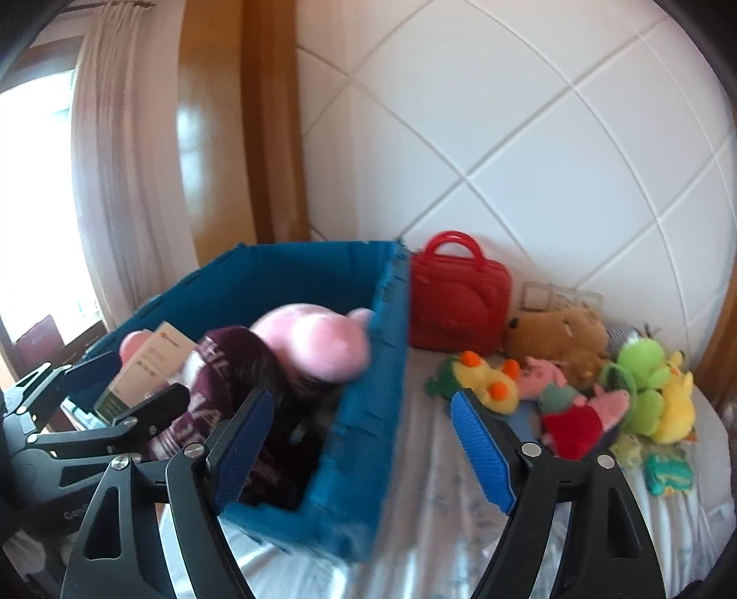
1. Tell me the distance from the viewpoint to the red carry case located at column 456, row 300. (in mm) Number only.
616
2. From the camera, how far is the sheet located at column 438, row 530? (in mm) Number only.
330
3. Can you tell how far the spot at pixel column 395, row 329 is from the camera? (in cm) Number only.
31.6
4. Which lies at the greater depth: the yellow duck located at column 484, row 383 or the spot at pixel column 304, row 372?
yellow duck located at column 484, row 383
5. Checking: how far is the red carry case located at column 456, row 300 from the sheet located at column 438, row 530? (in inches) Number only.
18.4
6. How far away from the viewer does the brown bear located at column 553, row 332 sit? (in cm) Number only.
56.0
